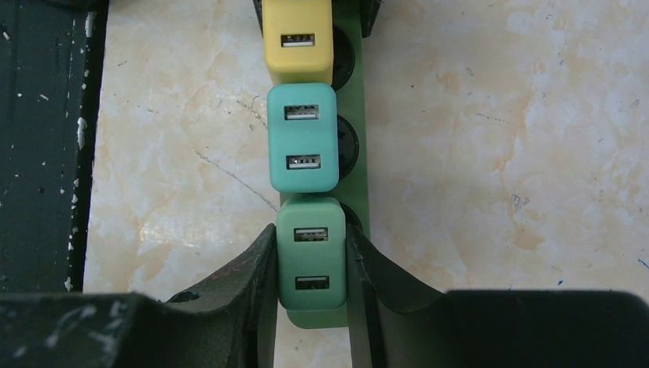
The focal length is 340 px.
Find the distance between pixel (179, 129) and the green plug located at (310, 258). In mm, please. Just the number.
Answer: 131
Estimate the camera's range to pixel (65, 250). In mm, please. Just the number.
Answer: 207
Can you estimate how far pixel (37, 201) is from pixel (274, 107) (mm)? Just the number.
Answer: 182
